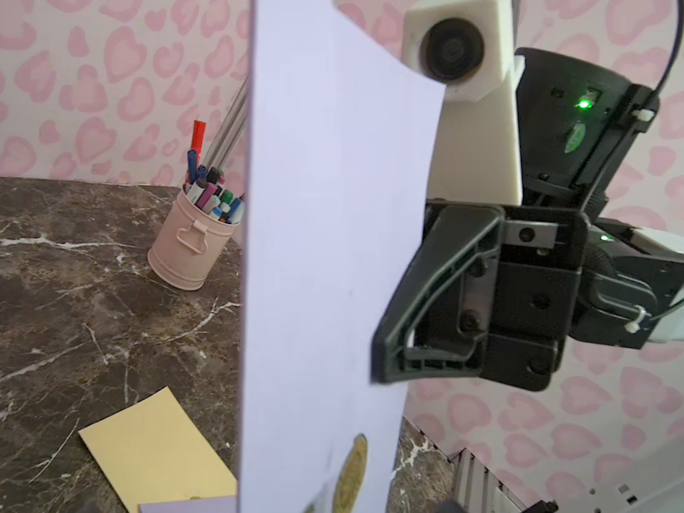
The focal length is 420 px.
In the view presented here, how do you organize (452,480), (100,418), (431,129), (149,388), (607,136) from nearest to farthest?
(431,129) < (607,136) < (100,418) < (149,388) < (452,480)

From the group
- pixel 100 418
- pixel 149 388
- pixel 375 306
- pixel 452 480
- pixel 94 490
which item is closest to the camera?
pixel 375 306

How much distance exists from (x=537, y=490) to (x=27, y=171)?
94.6cm

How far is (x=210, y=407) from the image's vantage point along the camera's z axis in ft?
1.431

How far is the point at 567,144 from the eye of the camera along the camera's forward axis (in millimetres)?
237

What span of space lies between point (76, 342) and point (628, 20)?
2.637ft

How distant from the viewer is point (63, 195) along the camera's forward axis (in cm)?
53.9

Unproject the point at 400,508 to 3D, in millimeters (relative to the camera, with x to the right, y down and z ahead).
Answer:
(70, 299, 530)

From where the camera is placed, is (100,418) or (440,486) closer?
(100,418)

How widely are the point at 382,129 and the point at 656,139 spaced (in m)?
0.722

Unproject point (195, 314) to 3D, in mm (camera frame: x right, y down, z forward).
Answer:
(-201, 75, 539)

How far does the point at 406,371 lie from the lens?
5.05 inches

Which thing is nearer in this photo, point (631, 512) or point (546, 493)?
point (631, 512)

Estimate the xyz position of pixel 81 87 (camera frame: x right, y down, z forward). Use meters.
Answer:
(-0.364, -0.222, 0.543)

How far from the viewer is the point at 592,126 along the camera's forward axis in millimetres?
235

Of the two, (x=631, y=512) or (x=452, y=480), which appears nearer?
(x=631, y=512)

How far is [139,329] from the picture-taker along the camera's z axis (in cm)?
44.9

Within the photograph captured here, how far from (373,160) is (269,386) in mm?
51

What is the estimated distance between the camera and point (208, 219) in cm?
51.9

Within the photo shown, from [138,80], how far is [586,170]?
61.8 centimetres

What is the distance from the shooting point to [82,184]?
589 millimetres

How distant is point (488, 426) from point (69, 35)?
2.803 feet

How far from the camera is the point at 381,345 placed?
0.371 feet
